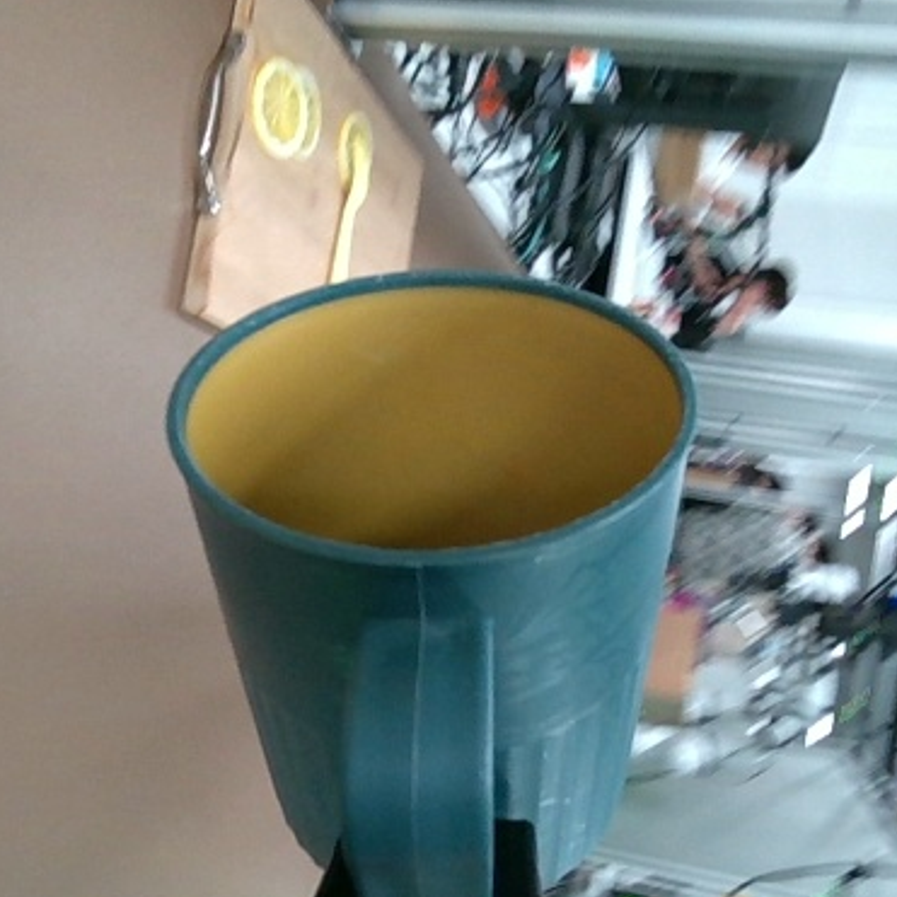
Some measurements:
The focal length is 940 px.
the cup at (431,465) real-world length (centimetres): 11.5
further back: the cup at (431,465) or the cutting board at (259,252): cutting board
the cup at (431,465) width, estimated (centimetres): 7.0
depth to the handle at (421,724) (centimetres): 11.4
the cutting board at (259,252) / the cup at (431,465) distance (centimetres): 50.2
